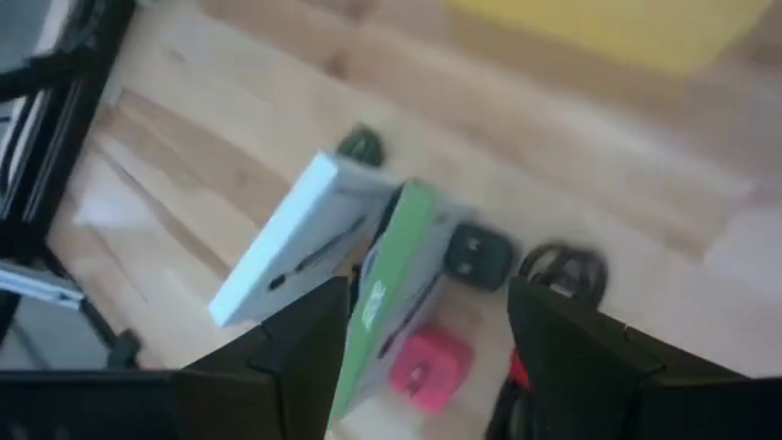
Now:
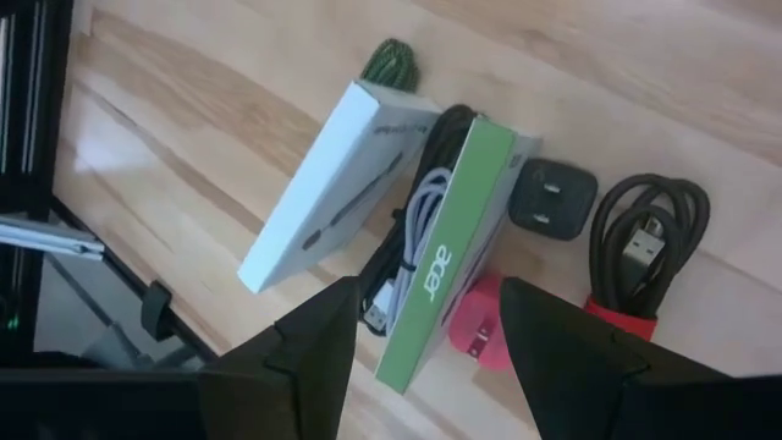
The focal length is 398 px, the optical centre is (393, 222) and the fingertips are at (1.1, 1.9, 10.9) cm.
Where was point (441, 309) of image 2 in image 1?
[376, 342]
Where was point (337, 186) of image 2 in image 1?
[301, 235]
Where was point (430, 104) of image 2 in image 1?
[389, 177]
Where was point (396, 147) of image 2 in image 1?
[357, 210]
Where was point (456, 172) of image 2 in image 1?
[392, 221]
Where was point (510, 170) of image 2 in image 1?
[437, 226]
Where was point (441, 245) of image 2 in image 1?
[377, 281]
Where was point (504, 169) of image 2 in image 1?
[428, 220]
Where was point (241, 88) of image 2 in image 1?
[237, 159]
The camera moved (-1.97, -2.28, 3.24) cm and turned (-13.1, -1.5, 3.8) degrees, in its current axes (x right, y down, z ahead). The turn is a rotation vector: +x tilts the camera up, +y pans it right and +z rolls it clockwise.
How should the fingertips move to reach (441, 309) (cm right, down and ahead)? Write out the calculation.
Same point in image 1: (376, 342)
Lens distortion: small
With the camera's turn undone = (376, 342) rotated by (13.1, 1.5, -3.8) degrees = (392, 248)
Parallax in y = 248 - 309 = -61 px
Pixels from centre = 248 - 222 = 26 px
Depth = (focal length · move down - pixels from centre · move ahead) / parallax = (398 · (-2.28) - 26 · 3.24) / (-61) = (-907.44 - 84.24) / (-61) = -991.68 / (-61) = 16.3 cm
Right of the camera = (x - centre x) · depth / focal length = (441 - 393) · 16.3 / 398 = 2.0 cm
Down from the camera = (y - centre y) · depth / focal length = (309 - 222) · 16.3 / 398 = 3.6 cm
Offset = (right, down, depth) - fingertips = (2.0, 3.6, 16.3) - (1.1, 1.9, 10.9) = (0.9, 1.7, 5.4) cm
Would closing now pinch that exact spot? no
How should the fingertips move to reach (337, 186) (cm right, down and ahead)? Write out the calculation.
Same point in image 1: (301, 235)
Lens distortion: small
With the camera's turn undone = (301, 235) rotated by (13.1, 1.5, -3.8) degrees = (308, 149)
Parallax in y = 149 - 186 = -37 px
Pixels from centre = 149 - 222 = -73 px
Depth = (focal length · move down - pixels from centre · move ahead) / parallax = (398 · (-2.28) - (-73) · 3.24) / (-37) = (-907.44 - (-236.52)) / (-37) = -670.92 / (-37) = 18.1 cm
Right of the camera = (x - centre x) · depth / focal length = (337 - 393) · 18.1 / 398 = -2.5 cm
Down from the camera = (y - centre y) · depth / focal length = (186 - 222) · 18.1 / 398 = -1.6 cm
Offset = (right, down, depth) - fingertips = (-2.5, -1.6, 18.1) - (1.1, 1.9, 10.9) = (-3.6, -3.5, 7.2) cm
Would closing now pinch that exact spot? no
